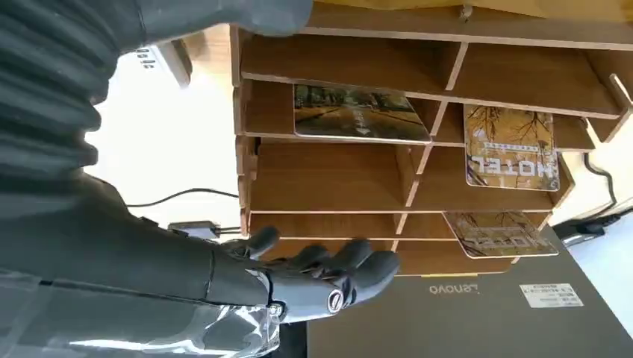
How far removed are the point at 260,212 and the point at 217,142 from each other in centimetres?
14.6

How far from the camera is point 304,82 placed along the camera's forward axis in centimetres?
14.6

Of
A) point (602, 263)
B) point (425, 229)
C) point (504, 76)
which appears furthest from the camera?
point (602, 263)

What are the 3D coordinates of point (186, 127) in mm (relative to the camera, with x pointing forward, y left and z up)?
(291, 117, 49)

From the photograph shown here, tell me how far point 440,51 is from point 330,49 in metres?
0.06

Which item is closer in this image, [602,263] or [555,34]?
[555,34]

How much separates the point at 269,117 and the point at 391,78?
6.4 centimetres

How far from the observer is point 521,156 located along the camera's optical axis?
17.4 centimetres

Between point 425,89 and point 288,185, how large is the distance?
99mm

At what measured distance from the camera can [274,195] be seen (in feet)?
0.66

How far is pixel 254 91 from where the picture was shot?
0.593 ft

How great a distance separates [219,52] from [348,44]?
10.0 centimetres

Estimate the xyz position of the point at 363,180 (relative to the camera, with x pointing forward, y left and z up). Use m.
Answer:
(0.212, -0.031, 0.000)

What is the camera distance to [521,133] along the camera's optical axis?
0.18 m

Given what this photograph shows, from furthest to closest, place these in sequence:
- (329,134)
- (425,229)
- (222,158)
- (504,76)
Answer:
(222,158) > (425,229) > (504,76) > (329,134)

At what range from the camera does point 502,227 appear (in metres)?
0.20

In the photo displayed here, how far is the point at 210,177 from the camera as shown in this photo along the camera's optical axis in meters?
0.38

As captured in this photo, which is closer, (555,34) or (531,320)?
(555,34)

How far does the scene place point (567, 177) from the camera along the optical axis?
0.657 feet

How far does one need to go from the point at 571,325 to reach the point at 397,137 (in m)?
0.39

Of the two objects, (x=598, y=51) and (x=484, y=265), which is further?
(x=484, y=265)

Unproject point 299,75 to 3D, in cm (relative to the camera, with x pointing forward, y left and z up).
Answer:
(14.6, 0.8, 4.8)

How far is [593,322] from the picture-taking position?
364 mm
